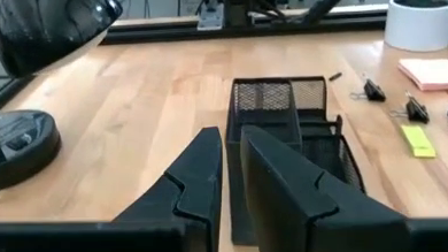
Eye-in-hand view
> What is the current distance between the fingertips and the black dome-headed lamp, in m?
Around 0.276 m, I'd say.
